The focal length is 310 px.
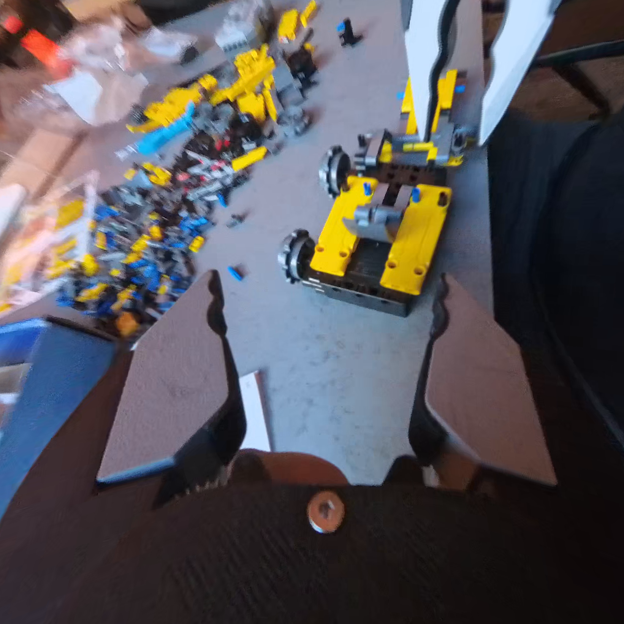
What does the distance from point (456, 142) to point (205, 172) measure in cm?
25.7

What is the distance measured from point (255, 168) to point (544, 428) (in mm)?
325

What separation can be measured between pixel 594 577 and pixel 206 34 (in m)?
0.72

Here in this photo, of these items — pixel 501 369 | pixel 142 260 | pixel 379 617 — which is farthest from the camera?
pixel 142 260

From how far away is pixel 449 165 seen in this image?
227mm

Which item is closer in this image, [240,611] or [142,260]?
[240,611]

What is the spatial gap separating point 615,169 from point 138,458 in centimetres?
29.3

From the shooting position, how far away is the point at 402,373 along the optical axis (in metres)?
0.18

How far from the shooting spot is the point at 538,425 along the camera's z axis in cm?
6.5

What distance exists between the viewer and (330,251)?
7.77 inches

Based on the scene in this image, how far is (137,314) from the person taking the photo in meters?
0.28

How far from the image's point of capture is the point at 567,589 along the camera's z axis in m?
0.04

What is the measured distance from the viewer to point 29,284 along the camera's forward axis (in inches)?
14.72

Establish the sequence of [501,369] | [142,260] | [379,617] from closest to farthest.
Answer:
[379,617], [501,369], [142,260]

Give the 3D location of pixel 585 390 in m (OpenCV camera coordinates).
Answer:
(0.190, 0.054, 0.205)

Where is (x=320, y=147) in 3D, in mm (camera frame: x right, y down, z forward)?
(9, -163, 292)

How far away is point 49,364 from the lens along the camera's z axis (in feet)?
0.72

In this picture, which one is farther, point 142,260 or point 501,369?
point 142,260

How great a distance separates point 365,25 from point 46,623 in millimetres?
502

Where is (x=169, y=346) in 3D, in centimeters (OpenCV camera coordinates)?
(-4.0, 0.9, 9.0)

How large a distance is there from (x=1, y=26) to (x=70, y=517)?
247.3 cm

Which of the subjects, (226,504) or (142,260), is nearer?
(226,504)

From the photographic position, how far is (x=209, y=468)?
0.234ft
